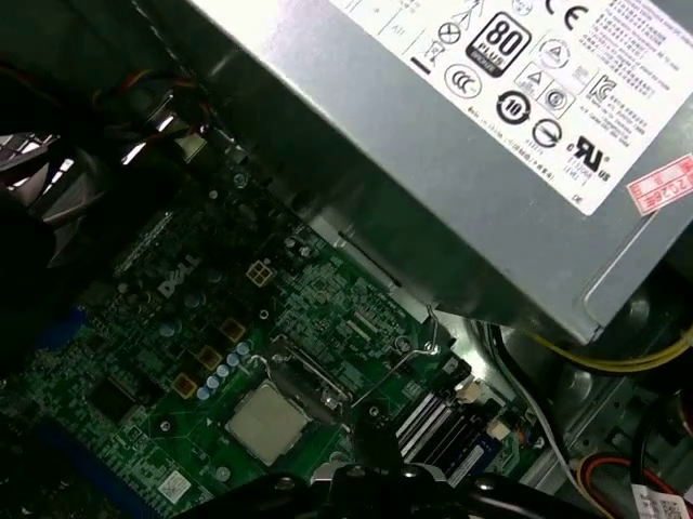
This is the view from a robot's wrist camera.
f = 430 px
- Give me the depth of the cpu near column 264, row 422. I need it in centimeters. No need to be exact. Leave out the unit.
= 21
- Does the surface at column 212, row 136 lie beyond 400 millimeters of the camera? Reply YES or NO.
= NO
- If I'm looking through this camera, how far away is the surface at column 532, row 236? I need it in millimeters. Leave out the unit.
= 83
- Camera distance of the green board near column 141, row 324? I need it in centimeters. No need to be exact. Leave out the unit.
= 22
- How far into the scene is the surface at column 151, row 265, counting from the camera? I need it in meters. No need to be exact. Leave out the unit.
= 0.22
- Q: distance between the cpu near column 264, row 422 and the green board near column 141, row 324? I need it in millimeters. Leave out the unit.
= 81
